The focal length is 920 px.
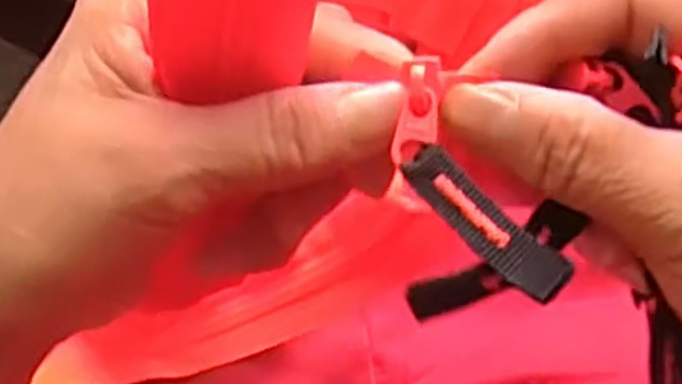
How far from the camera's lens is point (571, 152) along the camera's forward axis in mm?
197

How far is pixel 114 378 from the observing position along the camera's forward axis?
36.5cm

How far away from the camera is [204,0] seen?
0.199 meters

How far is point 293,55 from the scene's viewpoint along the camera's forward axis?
21.2 cm

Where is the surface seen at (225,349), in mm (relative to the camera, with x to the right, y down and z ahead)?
(-43, 60, 350)

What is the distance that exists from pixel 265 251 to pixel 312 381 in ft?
0.386

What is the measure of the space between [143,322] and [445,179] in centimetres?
19.7

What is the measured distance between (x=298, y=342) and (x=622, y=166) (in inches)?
7.05

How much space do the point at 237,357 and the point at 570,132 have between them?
19.0cm

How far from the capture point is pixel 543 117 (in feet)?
0.657

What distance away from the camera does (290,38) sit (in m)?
0.209

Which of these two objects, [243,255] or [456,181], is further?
[243,255]

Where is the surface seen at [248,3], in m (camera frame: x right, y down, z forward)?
(-0.020, -0.041, 0.201)

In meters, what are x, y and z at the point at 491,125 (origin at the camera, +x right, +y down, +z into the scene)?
(0.034, -0.015, 0.206)

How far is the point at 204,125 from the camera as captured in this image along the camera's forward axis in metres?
0.202

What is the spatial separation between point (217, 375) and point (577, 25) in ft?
0.674

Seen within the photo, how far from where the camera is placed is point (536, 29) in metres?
0.208

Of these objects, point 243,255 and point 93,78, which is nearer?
point 93,78

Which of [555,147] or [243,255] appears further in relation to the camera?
[243,255]

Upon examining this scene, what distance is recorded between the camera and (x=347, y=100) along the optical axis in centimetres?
21.0

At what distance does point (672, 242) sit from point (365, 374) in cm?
16.6
